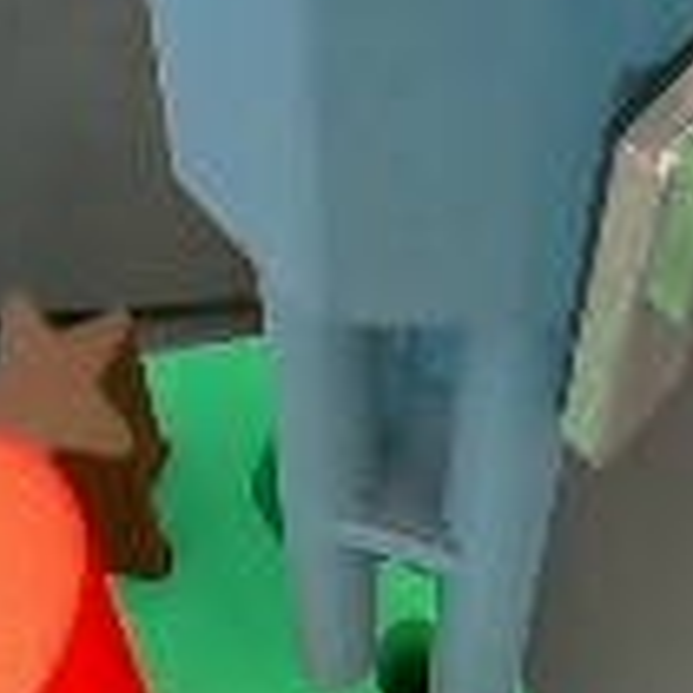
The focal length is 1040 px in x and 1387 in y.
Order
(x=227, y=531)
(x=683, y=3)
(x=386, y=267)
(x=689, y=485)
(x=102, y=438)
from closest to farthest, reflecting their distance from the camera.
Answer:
1. (x=683, y=3)
2. (x=386, y=267)
3. (x=102, y=438)
4. (x=227, y=531)
5. (x=689, y=485)

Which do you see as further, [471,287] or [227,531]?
[227,531]

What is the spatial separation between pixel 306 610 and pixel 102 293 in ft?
0.682

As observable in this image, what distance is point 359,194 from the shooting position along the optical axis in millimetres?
145

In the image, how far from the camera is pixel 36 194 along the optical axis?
0.397 metres

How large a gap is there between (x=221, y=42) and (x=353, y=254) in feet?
0.094

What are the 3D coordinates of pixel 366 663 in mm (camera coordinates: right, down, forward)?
(5, 54, 231)

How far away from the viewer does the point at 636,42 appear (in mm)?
127

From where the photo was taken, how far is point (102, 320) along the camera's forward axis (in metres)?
0.281

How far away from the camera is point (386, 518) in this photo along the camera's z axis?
20.3 cm

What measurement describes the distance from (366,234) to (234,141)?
0.022 metres

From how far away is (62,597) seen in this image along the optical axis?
188mm

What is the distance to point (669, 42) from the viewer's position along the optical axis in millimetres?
126

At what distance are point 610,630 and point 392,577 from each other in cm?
8.8

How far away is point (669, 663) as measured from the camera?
0.334 metres

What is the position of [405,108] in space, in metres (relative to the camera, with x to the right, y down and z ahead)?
(0.008, -0.023, 0.136)

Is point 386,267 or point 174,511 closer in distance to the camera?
point 386,267

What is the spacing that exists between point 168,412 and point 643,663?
0.166 m

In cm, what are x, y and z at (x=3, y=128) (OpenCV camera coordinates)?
(-12.8, -6.1, 39.4)

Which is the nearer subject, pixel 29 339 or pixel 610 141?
pixel 610 141

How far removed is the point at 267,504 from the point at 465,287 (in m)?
0.193

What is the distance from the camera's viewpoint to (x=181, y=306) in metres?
0.409

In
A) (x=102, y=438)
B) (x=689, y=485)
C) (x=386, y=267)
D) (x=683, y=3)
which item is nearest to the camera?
(x=683, y=3)
